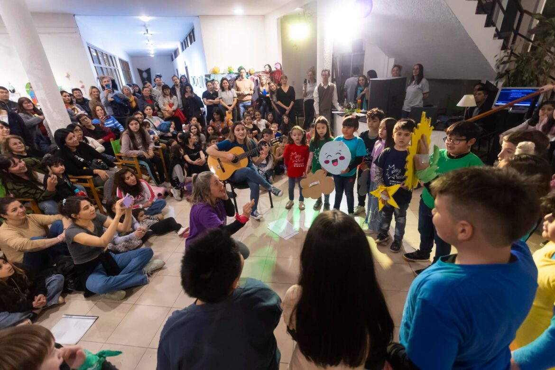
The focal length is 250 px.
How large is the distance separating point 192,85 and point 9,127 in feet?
36.2

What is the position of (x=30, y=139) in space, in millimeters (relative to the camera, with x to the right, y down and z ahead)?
(-3997, -741, 4113)

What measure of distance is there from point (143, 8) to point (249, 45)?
10.9 ft

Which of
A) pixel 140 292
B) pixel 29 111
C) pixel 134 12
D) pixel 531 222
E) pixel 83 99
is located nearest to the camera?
pixel 531 222

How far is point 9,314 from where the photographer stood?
2.08 metres

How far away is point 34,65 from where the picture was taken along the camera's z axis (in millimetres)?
3969

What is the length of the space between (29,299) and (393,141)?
363 cm

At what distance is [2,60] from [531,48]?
40.7 ft

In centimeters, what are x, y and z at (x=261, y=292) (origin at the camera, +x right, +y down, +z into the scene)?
(-7, 46, 108)

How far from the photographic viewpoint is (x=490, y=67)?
487 cm

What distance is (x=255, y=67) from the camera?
30.2ft

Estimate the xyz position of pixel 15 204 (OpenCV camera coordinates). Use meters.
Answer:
(-2.46, 0.18, 2.38)

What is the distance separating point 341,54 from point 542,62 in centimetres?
563

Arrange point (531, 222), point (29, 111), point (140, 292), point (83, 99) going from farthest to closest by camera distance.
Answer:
point (83, 99)
point (29, 111)
point (140, 292)
point (531, 222)

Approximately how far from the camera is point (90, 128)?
4598 mm

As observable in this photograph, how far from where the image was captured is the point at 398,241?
9.07 ft

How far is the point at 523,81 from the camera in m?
4.56

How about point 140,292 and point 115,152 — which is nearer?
point 140,292

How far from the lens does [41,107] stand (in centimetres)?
418

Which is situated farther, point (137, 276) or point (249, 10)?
point (249, 10)

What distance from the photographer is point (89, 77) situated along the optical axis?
780 centimetres

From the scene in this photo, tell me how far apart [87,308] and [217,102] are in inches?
214

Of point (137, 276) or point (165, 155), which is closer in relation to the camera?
point (137, 276)
